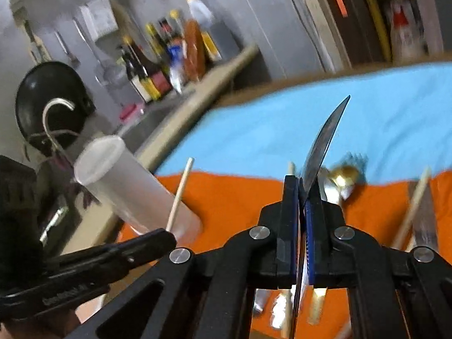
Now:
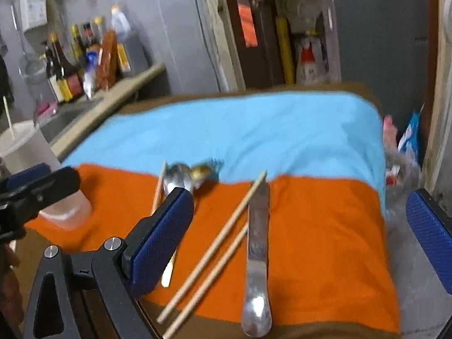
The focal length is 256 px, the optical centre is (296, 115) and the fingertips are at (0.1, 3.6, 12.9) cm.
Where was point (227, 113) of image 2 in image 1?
[356, 97]
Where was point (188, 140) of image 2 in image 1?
[312, 133]
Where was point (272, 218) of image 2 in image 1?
[441, 227]
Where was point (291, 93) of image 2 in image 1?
[426, 66]
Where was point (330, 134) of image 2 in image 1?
out of view
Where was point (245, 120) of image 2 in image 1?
[382, 105]
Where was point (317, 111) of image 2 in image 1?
out of view
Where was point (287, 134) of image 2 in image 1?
[438, 118]
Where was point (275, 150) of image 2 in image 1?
[429, 139]
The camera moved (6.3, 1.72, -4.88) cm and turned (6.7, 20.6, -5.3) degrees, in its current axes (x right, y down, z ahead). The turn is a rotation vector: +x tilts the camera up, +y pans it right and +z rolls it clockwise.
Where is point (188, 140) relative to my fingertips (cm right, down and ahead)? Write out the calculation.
Same point in image 1: (312, 133)
Lens distortion: too large to triangulate
Estimated depth ≈ 33.3 cm
Right of the camera ≈ -15.0 cm
Down from the camera ≈ 3.5 cm
From the fingertips = (right, down, depth) - fingertips = (-15.0, 3.5, 33.3) - (0.1, 3.6, 12.9) = (-15.1, -0.1, 20.4) cm
Between the fingers? no
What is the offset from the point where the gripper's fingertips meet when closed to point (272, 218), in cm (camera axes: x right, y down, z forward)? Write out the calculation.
Same point in image 1: (441, 227)
Lens distortion: too large to triangulate
Estimated depth ≈ 22.3 cm
Right of the camera ≈ -2.3 cm
Down from the camera ≈ 9.5 cm
From the fingertips = (right, down, depth) - fingertips = (-2.3, 9.5, 22.3) - (0.1, 3.6, 12.9) = (-2.4, 5.9, 9.4) cm
Between the fingers? no
